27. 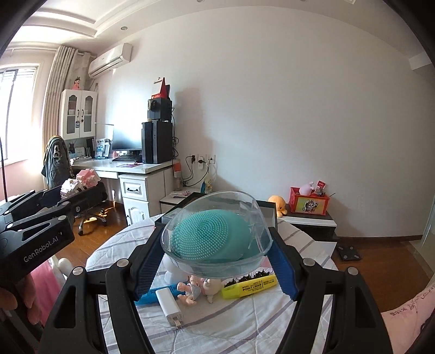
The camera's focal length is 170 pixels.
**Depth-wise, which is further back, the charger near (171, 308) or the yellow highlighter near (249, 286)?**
The yellow highlighter.

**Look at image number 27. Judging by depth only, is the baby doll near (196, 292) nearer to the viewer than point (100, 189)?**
No.

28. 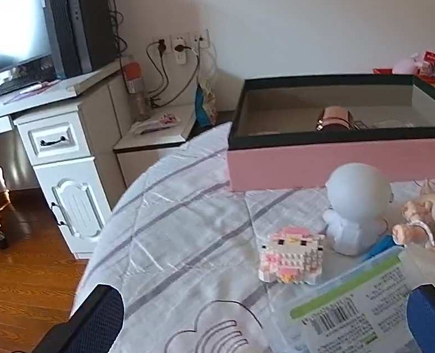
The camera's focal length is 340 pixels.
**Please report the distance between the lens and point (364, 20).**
Around 128.2 cm.

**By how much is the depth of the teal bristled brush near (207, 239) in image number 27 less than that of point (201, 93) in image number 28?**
124.0 cm.

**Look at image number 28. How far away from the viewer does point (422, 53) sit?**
Around 130.3 cm.

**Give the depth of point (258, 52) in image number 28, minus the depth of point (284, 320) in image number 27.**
123.8 cm.

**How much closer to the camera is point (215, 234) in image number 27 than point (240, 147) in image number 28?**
23.1 cm.

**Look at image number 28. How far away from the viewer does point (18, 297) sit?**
Around 122.4 cm.

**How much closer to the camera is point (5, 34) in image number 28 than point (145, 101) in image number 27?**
27.3 cm.

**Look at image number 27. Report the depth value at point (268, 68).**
Around 119.6 cm.

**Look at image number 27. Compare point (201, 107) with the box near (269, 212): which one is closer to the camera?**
The box near (269, 212).

